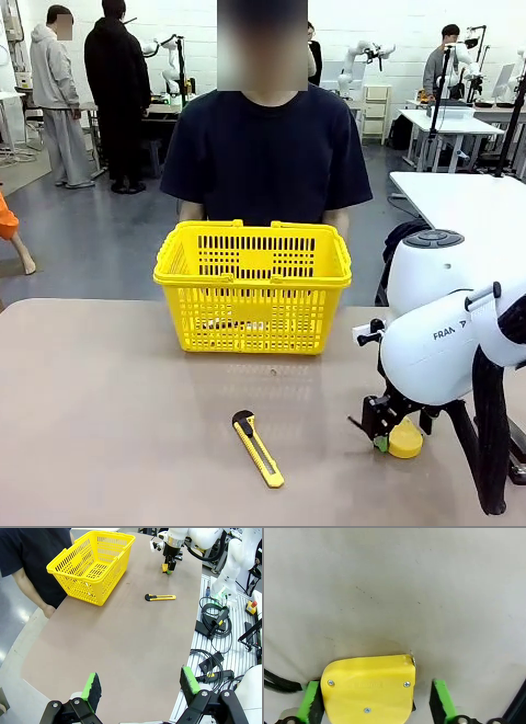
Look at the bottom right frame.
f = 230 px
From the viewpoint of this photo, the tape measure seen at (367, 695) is 13 cm away.
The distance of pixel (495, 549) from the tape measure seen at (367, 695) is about 12 cm.
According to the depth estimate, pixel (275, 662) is 14 cm from the camera.
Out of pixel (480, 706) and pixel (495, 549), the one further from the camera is pixel (480, 706).
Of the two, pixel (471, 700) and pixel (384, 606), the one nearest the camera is pixel (384, 606).
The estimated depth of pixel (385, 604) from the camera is 14 cm.
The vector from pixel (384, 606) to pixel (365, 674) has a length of 4 cm.
